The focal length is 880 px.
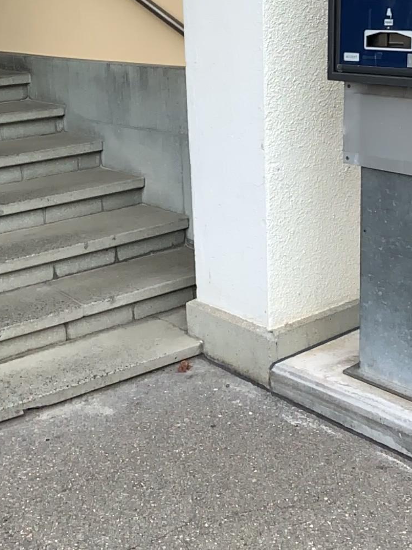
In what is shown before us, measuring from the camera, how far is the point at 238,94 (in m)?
2.92

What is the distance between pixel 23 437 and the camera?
286 centimetres

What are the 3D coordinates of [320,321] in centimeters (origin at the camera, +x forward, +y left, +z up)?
(315, -41, -17)

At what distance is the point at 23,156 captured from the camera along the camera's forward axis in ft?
13.8

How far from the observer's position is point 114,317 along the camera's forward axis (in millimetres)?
3480

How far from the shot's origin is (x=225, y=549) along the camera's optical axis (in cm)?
233

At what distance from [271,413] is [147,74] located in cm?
182

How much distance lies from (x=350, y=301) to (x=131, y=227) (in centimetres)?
118

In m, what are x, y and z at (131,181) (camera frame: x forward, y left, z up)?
(4.21, 0.36, 0.45)

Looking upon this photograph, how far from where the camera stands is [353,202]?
3120mm

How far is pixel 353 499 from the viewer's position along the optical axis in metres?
2.51

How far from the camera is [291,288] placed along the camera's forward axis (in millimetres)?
3094

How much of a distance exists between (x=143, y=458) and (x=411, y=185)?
1.17 metres

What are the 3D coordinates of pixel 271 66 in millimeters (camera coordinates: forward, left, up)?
(2839, -214, 683)

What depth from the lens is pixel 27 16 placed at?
4635mm
